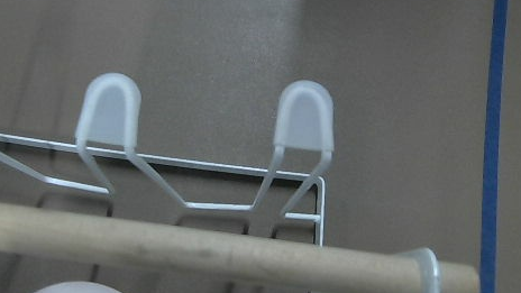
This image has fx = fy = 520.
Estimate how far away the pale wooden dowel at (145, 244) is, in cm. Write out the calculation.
Physical size ≈ 1.3 cm
Edge pixels: (142, 268), (148, 223)
Size in pixels = sqrt((148 - 142)^2 + (268 - 223)^2) = 45 px
Distance = focal length * physical size / size in pixels = 520 * 1.3 / 45 = 15.0 cm
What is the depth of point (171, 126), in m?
0.34
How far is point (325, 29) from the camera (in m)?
0.37
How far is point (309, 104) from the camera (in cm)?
18.3
